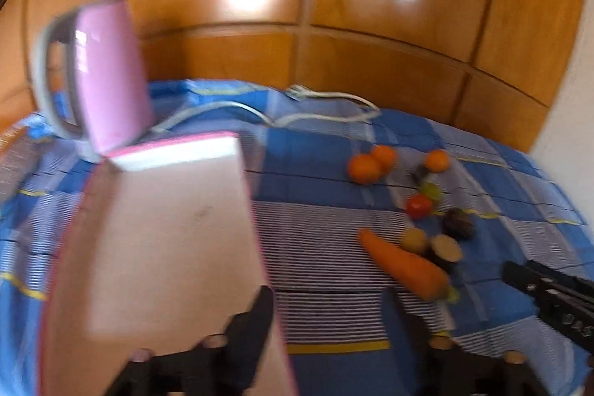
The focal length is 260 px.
1. In this photo, which edge of the pink kettle faces toward the carrot: right or left?
Right
2. Panning a tight window horizontally from the pink kettle toward the carrot: is that a pan to the right or left?
Right
3. A scan reads the image's pixels row by row starting from the bottom. Which does it reach first, the pink kettle or the carrot?
The carrot
